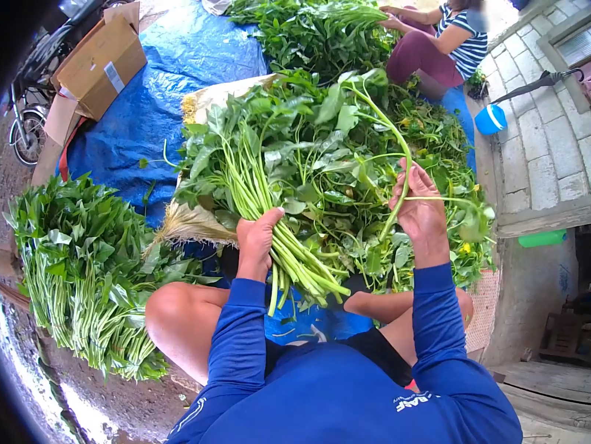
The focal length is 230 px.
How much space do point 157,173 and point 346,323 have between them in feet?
3.058

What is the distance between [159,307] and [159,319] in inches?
0.77

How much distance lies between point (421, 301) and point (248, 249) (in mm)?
333

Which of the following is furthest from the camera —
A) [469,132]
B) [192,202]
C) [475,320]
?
[469,132]

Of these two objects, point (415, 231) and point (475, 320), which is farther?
point (475, 320)

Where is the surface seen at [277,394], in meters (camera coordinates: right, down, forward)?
(-0.035, 0.241, 0.253)

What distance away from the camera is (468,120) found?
41.81 inches

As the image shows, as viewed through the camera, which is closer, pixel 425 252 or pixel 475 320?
pixel 425 252

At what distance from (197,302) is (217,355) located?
102mm

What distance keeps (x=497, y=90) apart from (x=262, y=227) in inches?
86.84

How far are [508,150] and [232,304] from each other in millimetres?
1778

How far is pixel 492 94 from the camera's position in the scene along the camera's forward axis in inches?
45.33

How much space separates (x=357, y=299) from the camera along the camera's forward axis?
0.653m

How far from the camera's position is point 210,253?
73.2 centimetres

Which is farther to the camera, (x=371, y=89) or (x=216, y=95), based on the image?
(x=371, y=89)

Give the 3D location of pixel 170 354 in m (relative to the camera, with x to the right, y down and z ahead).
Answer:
(-0.222, 0.219, 0.297)

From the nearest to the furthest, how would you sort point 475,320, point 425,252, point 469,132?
point 425,252 → point 475,320 → point 469,132

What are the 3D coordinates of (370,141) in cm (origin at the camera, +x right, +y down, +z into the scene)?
(31.1, -34.6, 89.3)

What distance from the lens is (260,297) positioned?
1.260 feet

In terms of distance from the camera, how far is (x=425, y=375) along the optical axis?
0.904 ft

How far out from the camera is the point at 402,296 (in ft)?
1.840

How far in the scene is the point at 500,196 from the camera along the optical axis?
1.004 m

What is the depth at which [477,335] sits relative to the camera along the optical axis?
0.863 meters
